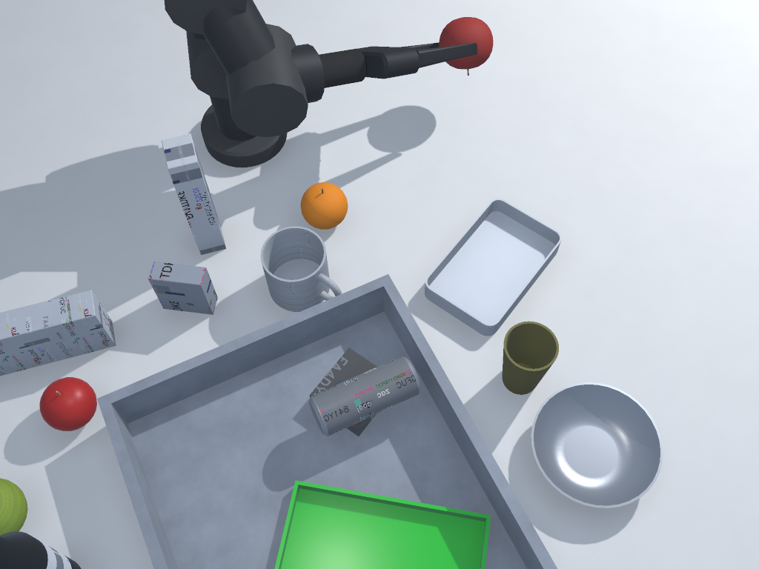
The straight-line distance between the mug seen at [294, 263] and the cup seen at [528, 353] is 35.7cm.
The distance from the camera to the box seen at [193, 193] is 106.2cm.
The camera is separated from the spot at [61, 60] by 138.4cm.
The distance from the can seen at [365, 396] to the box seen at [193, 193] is 34.9cm.
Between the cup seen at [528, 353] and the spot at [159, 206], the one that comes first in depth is the cup seen at [528, 353].
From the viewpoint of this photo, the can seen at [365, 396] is 98.8cm away.
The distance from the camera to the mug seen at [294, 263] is 117.2cm.
